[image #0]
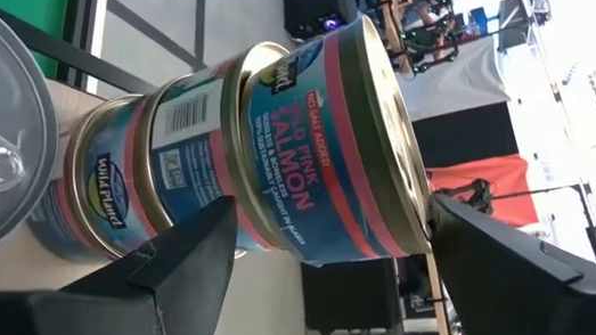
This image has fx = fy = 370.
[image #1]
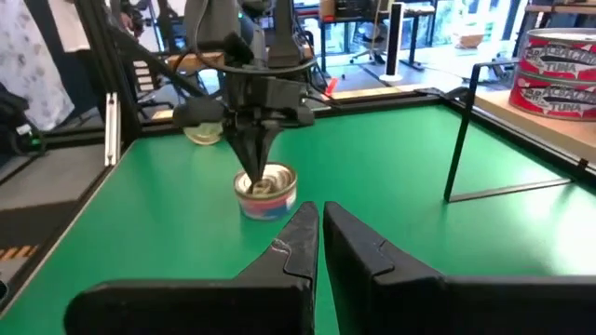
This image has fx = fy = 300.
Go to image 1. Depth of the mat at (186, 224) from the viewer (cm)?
Maybe 40.0 centimeters.
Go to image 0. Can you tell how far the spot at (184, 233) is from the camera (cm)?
Maybe 8.1 centimeters.
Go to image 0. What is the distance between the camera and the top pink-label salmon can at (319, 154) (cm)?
About 10.6 centimeters.
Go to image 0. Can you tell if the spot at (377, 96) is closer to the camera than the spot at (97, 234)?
yes
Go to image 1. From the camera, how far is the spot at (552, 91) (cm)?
Estimated at 25.6 centimeters.
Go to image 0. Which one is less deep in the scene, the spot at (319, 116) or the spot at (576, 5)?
Pretty sure it's the spot at (319, 116).
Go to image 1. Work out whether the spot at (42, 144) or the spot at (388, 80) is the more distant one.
I think the spot at (388, 80).
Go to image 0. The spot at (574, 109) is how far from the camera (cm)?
Close to 361.2 centimeters.
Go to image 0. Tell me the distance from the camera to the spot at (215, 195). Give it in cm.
Maybe 12.4 centimeters.
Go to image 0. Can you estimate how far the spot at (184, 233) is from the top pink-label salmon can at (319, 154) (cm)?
About 4.3 centimeters, straight-line.
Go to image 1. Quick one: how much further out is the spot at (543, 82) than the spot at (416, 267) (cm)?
Close to 19.8 centimeters.
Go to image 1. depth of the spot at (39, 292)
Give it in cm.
Somewhere near 31.5 centimeters.
